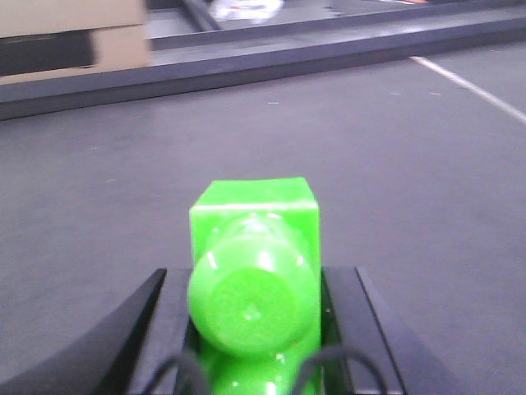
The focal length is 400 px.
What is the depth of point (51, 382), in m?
0.071
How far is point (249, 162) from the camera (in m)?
0.769
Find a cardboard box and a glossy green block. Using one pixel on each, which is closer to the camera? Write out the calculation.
Cardboard box: pixel (22, 16), depth ≈ 80.9 cm
Glossy green block: pixel (255, 287), depth ≈ 8.8 cm
Compare the depths: 8.8 < 80.9
Answer: glossy green block
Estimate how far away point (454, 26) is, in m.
1.180
